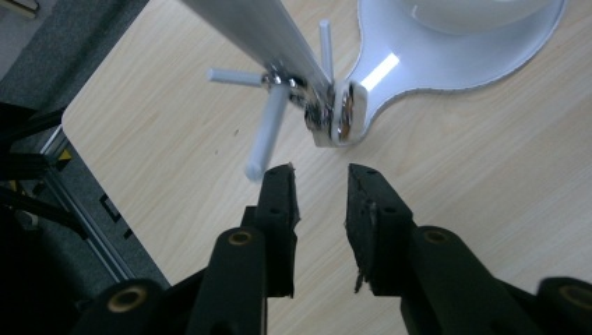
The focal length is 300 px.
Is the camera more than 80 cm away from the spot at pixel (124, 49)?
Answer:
no
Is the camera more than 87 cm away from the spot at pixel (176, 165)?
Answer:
no
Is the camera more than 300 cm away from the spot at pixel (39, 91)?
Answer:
no
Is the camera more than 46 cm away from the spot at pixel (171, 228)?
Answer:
no
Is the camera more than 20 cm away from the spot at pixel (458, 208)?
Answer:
yes
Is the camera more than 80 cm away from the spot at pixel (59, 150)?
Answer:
yes
